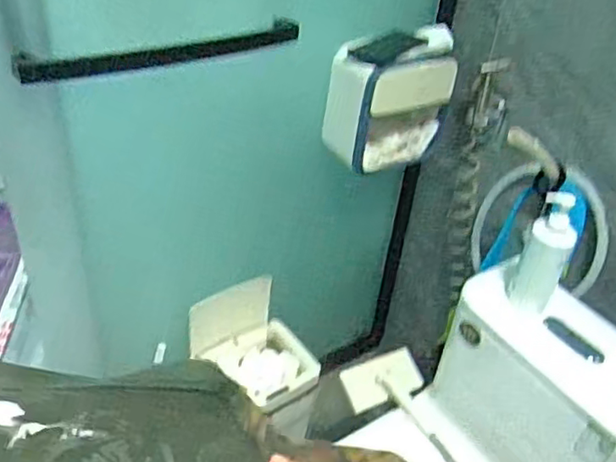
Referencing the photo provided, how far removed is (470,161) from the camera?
54.90 inches

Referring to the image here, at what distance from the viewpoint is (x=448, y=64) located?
124.2 centimetres

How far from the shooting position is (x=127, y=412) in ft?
1.391

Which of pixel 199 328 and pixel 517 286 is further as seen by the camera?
pixel 199 328

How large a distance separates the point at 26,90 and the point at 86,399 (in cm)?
68.7

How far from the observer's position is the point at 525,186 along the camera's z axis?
4.080 ft

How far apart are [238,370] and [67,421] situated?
1.042 metres

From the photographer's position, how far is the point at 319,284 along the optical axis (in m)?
1.631

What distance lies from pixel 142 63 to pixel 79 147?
7.49 inches

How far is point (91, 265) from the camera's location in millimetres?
1173

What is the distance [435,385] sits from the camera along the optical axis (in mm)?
1243

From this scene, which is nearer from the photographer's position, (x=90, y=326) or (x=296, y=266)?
(x=90, y=326)

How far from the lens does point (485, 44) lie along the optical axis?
4.251 ft

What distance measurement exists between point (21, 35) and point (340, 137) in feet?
2.093

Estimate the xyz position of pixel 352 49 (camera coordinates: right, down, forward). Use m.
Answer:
(0.085, -0.345, 1.194)

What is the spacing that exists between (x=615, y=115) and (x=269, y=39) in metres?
0.635

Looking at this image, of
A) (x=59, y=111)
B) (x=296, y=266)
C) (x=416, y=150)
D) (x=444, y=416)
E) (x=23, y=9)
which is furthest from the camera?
(x=296, y=266)

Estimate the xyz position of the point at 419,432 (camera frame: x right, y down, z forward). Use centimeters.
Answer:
(21.0, 37.9, 117.0)

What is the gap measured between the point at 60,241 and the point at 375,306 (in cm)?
99.4

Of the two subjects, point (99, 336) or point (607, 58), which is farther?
point (99, 336)

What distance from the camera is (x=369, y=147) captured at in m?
1.259

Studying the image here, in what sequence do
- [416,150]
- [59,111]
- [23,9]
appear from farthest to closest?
[416,150]
[59,111]
[23,9]

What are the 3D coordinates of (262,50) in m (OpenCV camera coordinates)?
(-0.081, -0.319, 1.108)
